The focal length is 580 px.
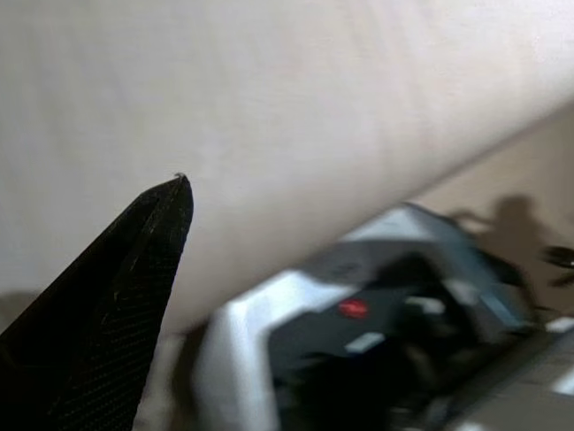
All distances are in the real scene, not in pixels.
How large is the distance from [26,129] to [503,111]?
0.20m

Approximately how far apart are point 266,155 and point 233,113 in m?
0.02

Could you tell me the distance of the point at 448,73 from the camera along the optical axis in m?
0.25

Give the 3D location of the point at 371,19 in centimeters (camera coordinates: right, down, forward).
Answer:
(3.7, -8.4, 24.1)

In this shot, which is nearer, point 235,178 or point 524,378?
point 235,178

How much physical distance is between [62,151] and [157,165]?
1.24 inches

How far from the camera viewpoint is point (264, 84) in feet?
0.75

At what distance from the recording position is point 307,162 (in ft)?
0.76

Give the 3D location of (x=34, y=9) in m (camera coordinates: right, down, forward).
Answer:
(-0.086, -0.072, 0.211)

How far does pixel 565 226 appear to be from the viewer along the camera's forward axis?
1.15 meters

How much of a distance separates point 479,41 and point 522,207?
0.97 metres

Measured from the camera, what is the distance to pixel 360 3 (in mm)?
241

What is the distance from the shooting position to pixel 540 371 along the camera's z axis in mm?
413

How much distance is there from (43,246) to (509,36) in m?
0.22

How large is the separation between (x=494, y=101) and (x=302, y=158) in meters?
0.10

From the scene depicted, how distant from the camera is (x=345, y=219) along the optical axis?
0.24 metres

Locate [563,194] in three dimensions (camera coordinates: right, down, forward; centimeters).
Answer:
(59.1, -4.6, 114.6)

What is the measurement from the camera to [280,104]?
229 mm

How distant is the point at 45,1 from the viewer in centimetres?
21.2

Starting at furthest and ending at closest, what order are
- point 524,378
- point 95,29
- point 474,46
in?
1. point 524,378
2. point 474,46
3. point 95,29

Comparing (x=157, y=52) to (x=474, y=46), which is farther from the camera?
(x=474, y=46)

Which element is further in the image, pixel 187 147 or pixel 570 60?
pixel 570 60

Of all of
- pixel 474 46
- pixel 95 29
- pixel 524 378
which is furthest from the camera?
pixel 524 378
